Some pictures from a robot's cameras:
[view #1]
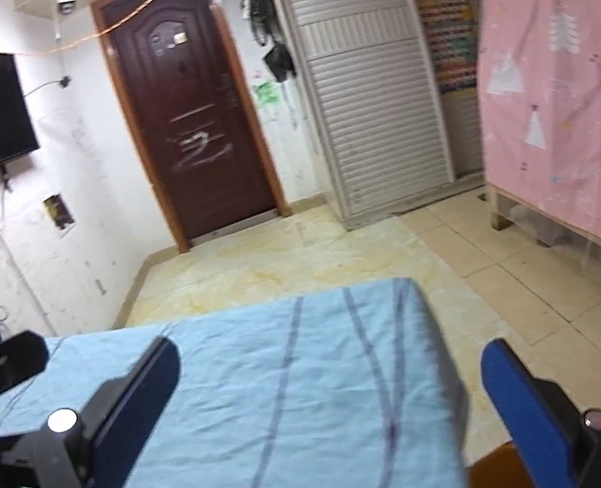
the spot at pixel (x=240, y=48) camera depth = 223 cm
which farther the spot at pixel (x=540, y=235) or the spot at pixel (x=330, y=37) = The spot at pixel (x=330, y=37)
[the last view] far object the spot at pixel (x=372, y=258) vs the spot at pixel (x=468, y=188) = The spot at pixel (x=468, y=188)
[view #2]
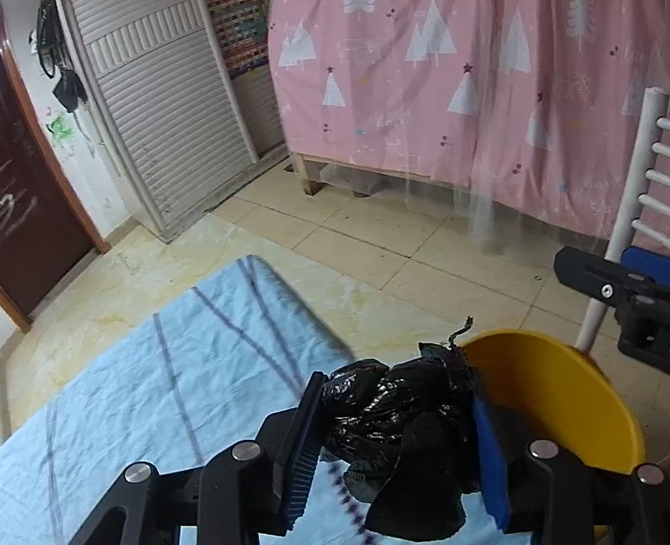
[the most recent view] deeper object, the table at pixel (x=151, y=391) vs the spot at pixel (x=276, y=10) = The spot at pixel (x=276, y=10)
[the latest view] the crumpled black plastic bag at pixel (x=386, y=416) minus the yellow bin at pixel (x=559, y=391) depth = -23 cm
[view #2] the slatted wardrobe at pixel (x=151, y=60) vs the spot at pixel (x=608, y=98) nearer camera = The spot at pixel (x=608, y=98)
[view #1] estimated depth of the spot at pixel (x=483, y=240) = 167 cm
